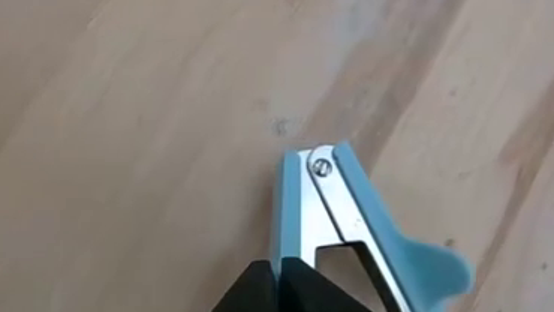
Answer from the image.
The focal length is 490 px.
Query: If I'm looking through this camera, how far away is the point at <192, 236> (cm)? Answer in JSON.
Result: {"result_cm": 13.2}
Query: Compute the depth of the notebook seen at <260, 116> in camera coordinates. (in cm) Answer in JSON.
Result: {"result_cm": null}
Query: distance from the point at <92, 155> to the pale blue staple remover seen at <367, 243> (cm)? Answer in JSON.
Result: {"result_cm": 7.8}
